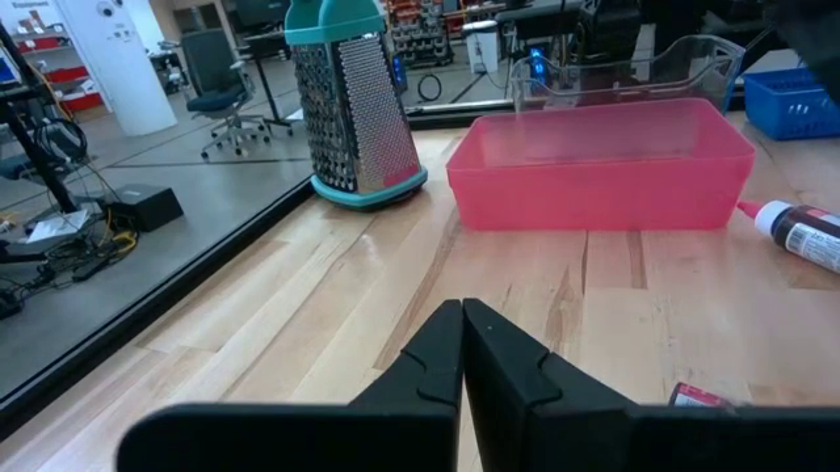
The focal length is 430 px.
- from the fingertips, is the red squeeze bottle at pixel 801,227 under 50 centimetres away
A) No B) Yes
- B)
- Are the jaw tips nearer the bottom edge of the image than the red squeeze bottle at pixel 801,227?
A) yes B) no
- A)
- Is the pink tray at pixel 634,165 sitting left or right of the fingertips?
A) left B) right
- B)
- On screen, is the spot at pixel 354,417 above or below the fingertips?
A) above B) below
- B)
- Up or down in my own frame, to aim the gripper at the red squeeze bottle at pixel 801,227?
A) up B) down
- B)
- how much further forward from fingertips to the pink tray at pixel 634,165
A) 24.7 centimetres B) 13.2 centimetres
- A)
